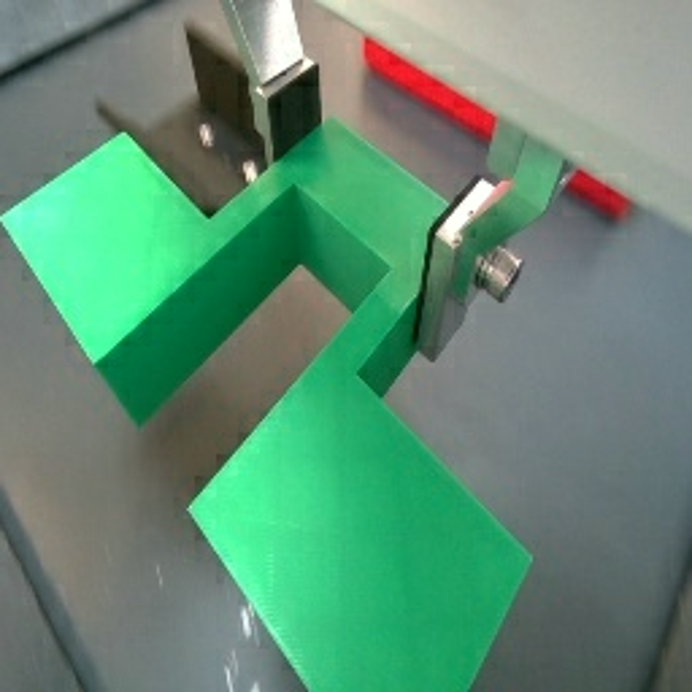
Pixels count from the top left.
What distance is the spot at (206, 306) from the camera at? Answer in cm.
=> 14.3
Which is the far one, the spot at (504, 328) or the spot at (466, 295)?
=> spot at (504, 328)
Can you tell if the spot at (347, 468) is closer to the camera than the spot at (282, 93)? Write 1 for yes and 0 for no.
=> 1
distance from camera to the spot at (225, 401)? Answer in cm.
=> 22.9
In three-dimensional space, how far apart are the spot at (504, 328) and the spot at (139, 331)? Answer in cm.
=> 20.2
Guess how far the spot at (139, 331) is from the lens. Answer in cm.
=> 12.7
What is the Euclidean distance between the spot at (347, 468) and the spot at (466, 295)? Answer in cm.
=> 5.1
How far is the spot at (282, 93) to the spot at (225, 401)? Answer in cm.
=> 12.9
